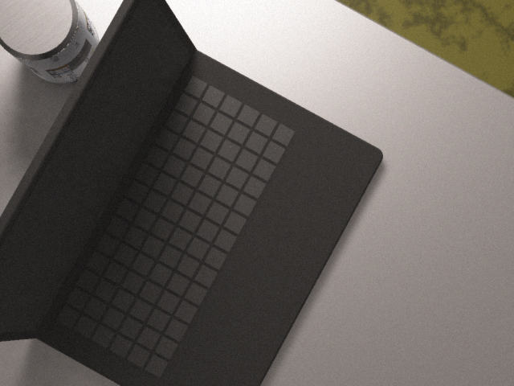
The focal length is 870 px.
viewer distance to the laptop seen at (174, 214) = 82.2 cm
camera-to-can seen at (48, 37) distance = 73.4 cm
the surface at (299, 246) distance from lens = 82.1 cm
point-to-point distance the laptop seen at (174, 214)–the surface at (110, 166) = 8.4 cm
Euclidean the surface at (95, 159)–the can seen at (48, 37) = 11.1 cm
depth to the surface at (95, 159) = 73.1 cm
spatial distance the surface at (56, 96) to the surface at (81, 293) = 19.1 cm
